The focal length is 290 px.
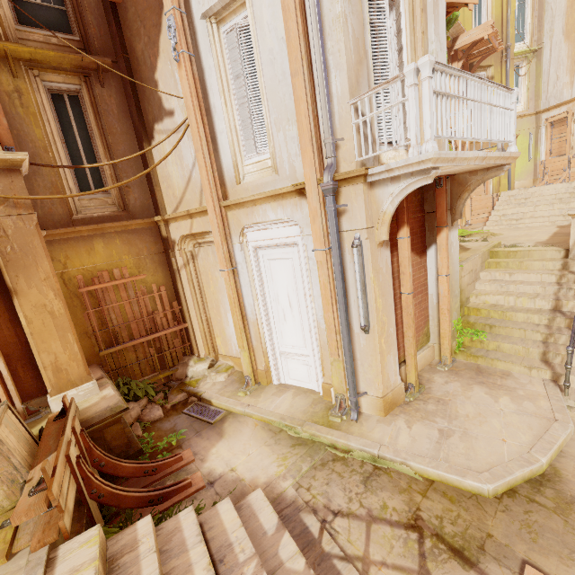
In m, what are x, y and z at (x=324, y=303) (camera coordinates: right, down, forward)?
(0.71, 0.30, 5.46)

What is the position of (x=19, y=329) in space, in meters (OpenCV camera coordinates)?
(-4.79, 0.75, 5.14)

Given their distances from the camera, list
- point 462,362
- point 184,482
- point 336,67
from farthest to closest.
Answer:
point 462,362
point 184,482
point 336,67

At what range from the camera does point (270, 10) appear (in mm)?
4941

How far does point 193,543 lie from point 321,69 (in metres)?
6.59

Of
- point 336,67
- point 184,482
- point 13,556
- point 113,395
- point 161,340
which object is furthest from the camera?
point 161,340

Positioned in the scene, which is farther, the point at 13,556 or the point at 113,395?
the point at 113,395

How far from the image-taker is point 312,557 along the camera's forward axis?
3.60 m

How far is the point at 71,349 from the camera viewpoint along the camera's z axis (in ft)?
17.7

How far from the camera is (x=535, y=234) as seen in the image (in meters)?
11.5

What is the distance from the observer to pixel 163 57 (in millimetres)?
6492

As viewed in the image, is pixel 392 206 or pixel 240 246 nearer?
pixel 392 206

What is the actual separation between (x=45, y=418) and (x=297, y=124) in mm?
6720

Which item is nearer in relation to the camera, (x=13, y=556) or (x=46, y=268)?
(x=13, y=556)

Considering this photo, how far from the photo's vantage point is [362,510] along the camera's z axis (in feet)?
13.4

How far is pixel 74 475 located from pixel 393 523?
432 centimetres

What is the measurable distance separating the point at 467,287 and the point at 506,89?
4.78 m

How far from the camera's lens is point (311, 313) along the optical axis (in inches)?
240

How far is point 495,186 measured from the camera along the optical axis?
17.0 meters

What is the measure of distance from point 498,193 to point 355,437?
18422 mm

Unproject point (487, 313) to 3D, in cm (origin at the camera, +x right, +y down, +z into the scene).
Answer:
(528, 68, 759)

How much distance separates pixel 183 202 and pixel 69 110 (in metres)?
3.37

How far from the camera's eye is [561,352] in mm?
5953
